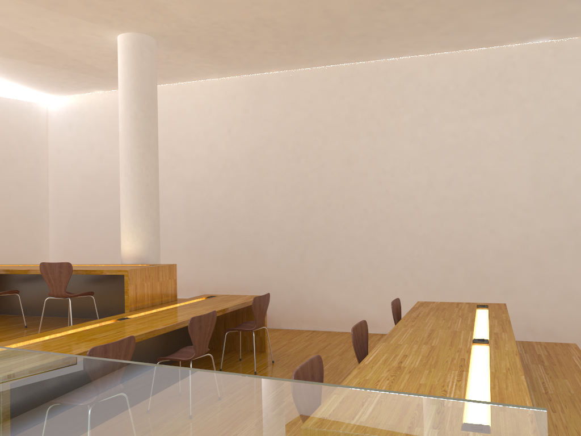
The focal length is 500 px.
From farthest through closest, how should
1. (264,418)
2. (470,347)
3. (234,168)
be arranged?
1. (234,168)
2. (470,347)
3. (264,418)

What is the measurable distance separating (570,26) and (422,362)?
14.7ft

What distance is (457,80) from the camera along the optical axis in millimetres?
5971

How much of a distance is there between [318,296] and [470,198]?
224 centimetres

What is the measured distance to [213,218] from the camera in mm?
7132

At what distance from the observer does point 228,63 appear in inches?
257

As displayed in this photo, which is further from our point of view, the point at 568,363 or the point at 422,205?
the point at 422,205

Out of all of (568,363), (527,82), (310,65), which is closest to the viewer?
(568,363)

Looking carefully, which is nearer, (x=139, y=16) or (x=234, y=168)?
(x=139, y=16)

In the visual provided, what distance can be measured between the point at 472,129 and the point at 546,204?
1170 mm

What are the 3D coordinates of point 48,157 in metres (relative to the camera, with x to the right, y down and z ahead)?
(-3.98, -0.99, 8.28)

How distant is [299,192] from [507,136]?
2606 mm

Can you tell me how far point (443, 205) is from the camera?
600 centimetres

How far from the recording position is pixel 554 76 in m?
5.60

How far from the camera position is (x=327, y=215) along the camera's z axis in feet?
21.4

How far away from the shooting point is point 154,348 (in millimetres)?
4770

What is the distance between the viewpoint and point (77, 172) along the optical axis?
8051mm

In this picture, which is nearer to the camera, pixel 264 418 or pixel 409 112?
pixel 264 418

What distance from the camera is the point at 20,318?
582 cm

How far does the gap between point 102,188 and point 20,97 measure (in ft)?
6.47

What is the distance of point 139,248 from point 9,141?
145 inches

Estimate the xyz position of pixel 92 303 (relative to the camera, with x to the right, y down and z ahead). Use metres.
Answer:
(-2.20, 0.95, 5.61)

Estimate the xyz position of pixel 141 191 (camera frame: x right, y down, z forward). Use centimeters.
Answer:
(-164, -30, 554)
